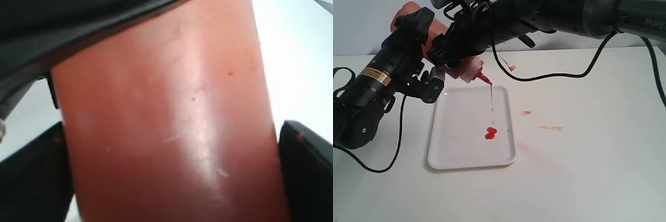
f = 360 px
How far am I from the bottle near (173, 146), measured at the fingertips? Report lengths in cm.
approximately 3.7 centimetres
